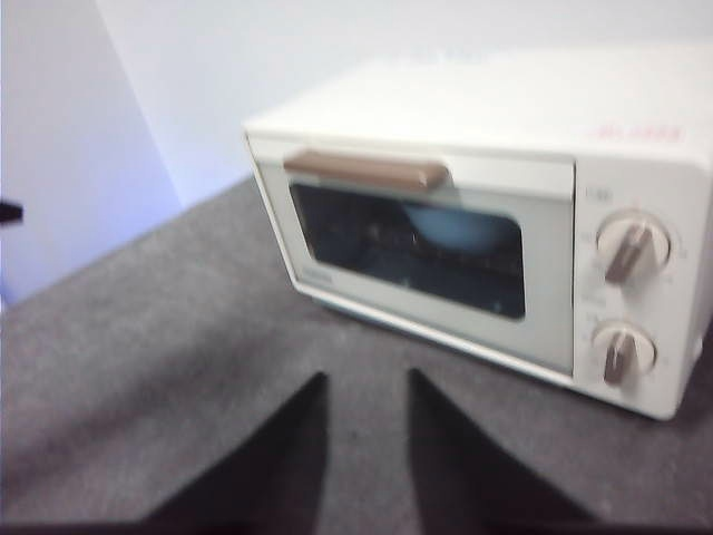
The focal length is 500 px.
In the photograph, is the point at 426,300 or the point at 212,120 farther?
the point at 212,120

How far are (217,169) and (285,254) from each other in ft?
2.06

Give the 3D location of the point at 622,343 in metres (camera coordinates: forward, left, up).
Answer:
(0.302, -0.154, -0.047)

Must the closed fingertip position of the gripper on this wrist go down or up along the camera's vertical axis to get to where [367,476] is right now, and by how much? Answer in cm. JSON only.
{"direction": "down", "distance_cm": 12.2}

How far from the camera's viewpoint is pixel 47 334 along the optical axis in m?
0.61

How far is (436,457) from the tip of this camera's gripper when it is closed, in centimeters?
3.8

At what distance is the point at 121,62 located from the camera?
102.4 cm

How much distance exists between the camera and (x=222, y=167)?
1057 mm

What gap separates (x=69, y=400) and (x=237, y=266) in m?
0.24

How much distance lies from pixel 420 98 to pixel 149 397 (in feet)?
1.21

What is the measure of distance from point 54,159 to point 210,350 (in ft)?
2.32

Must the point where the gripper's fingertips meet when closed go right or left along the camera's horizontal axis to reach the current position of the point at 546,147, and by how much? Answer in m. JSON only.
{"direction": "right", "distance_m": 0.100}

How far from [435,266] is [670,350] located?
182 millimetres

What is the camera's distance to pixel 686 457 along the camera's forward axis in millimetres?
328

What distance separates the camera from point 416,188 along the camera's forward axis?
32.0 cm

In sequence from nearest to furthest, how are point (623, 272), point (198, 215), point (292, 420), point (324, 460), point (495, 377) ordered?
1. point (292, 420)
2. point (324, 460)
3. point (623, 272)
4. point (495, 377)
5. point (198, 215)

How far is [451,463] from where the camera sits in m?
0.08

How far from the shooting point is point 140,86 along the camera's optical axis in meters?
1.05

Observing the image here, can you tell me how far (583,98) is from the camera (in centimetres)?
33.5

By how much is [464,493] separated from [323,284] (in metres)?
0.44

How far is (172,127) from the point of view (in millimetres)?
1070

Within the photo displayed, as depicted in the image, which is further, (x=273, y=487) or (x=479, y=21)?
(x=479, y=21)

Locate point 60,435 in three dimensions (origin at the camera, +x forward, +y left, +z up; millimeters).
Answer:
(461, 279, -155)

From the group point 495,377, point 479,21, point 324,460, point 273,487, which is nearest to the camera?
point 273,487

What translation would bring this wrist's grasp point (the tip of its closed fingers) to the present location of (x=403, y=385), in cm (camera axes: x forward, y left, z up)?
(30.7, -3.2, -7.3)

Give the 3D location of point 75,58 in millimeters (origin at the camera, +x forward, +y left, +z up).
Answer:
(957, 551, 394)

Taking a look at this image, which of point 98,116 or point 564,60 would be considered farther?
point 98,116
